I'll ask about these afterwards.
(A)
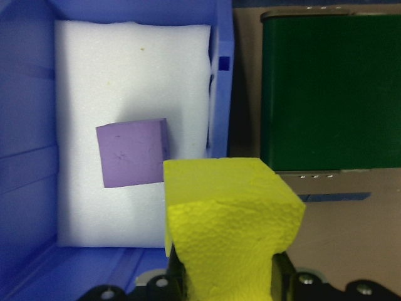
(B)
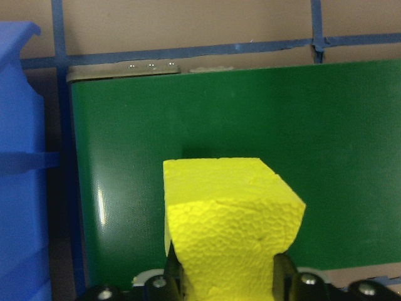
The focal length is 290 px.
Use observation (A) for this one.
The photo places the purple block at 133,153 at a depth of 281 mm.
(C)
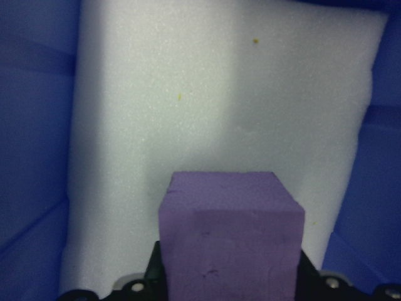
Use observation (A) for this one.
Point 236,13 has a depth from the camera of 342 mm.
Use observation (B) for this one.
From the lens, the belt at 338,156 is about 211 mm away.
